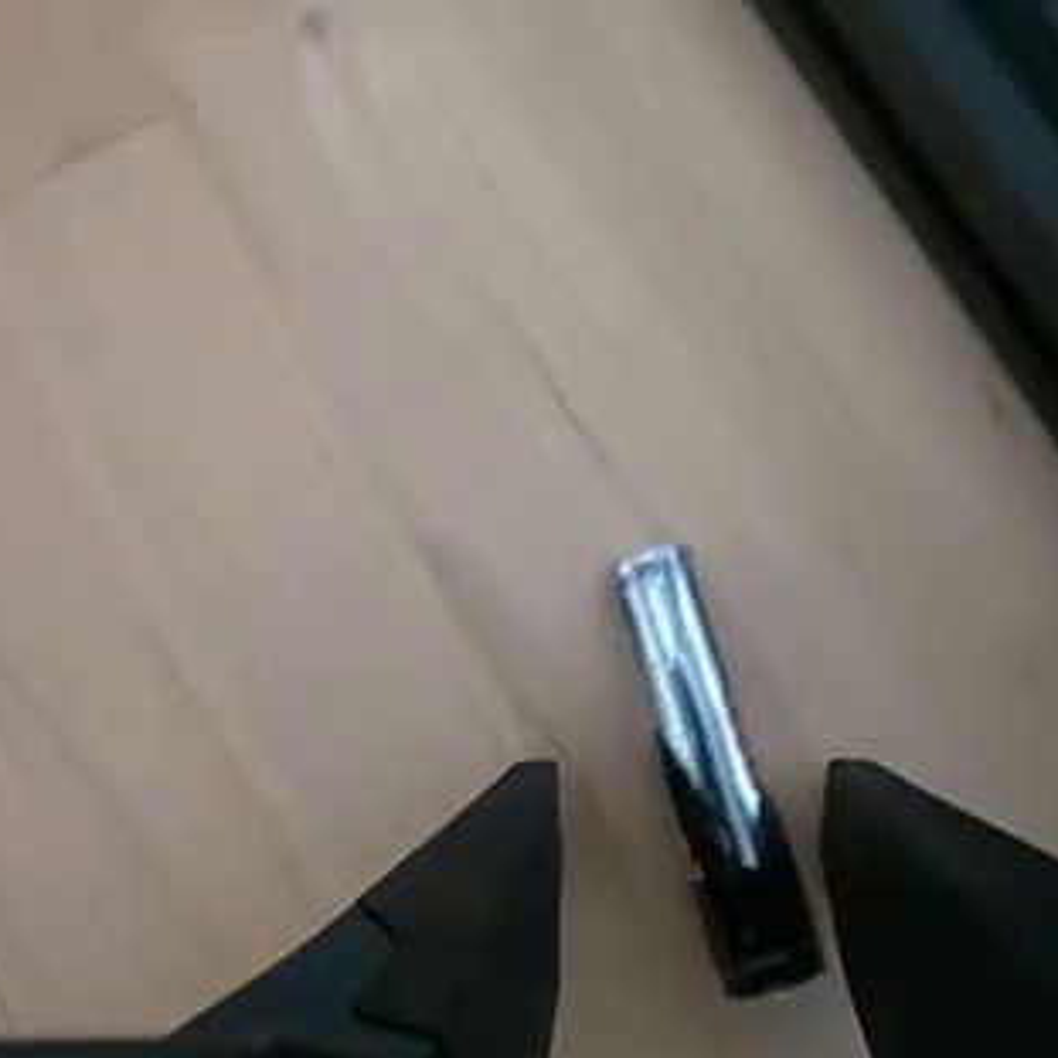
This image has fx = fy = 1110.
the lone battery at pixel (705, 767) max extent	45 mm
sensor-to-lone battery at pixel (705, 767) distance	106 mm
